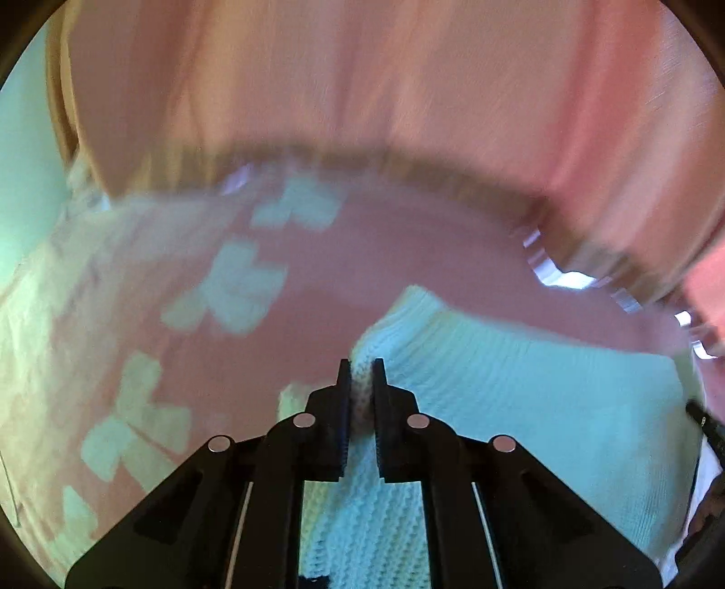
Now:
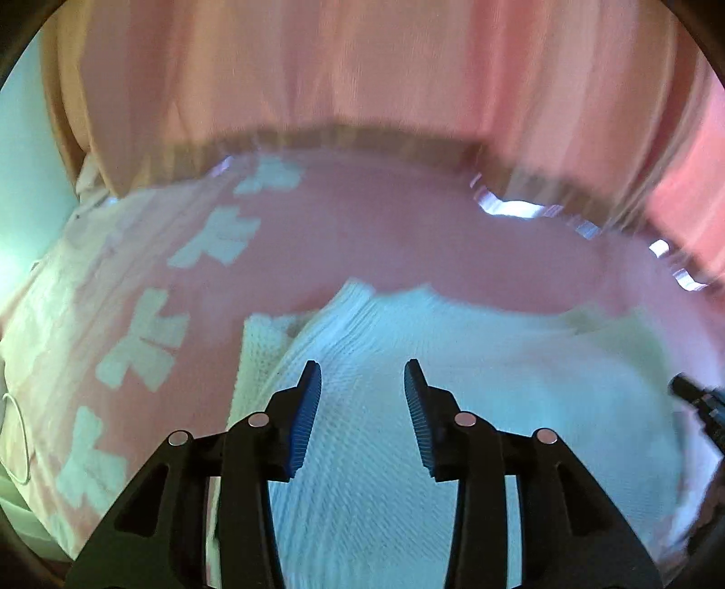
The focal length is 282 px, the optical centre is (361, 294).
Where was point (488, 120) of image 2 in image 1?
[563, 174]
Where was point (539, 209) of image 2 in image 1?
[592, 281]
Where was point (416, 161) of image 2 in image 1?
[475, 208]
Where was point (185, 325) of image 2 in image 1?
[186, 422]
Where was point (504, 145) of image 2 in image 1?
[577, 208]
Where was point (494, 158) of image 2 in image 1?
[561, 218]
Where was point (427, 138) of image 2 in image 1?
[494, 184]
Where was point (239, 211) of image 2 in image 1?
[257, 250]
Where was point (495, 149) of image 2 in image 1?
[563, 208]
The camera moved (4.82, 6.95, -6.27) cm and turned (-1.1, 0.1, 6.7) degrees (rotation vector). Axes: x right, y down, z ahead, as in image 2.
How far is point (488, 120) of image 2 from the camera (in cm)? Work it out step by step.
Same point in image 1: (563, 174)
Lens distortion: too large to triangulate
Depth ≈ 30.9 cm
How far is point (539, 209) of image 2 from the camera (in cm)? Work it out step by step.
Same point in image 1: (592, 281)
Lens distortion: too large to triangulate
Depth ≈ 36.7 cm
